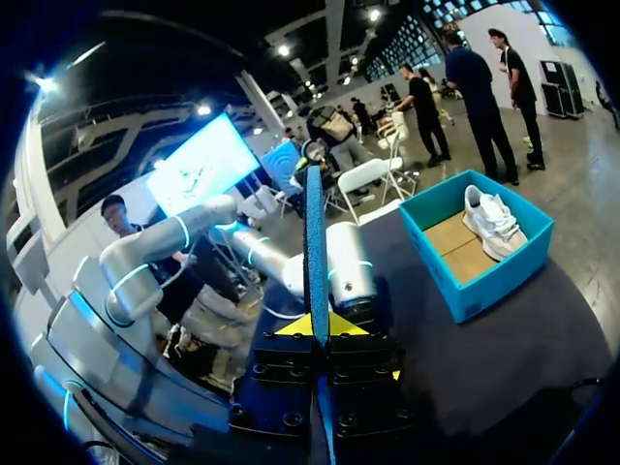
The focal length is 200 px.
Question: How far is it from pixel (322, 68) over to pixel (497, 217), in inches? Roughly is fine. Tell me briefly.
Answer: Taking depth into account, pixel (322, 68) and pixel (497, 217) are 272in apart.

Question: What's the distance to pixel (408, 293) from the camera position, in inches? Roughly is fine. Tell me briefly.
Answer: The z-distance from the camera to pixel (408, 293) is 20in.

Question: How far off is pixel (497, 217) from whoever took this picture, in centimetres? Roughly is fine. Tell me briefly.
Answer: In this image, the depth of pixel (497, 217) is roughly 37cm.

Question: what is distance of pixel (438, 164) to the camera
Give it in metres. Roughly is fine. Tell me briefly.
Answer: Along the camera's viewing axis, pixel (438, 164) is 2.62m out.

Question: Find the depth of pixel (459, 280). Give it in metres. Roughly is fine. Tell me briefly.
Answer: Pixel (459, 280) appears at a camera distance of 0.43m.

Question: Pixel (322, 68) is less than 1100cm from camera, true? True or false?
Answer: true

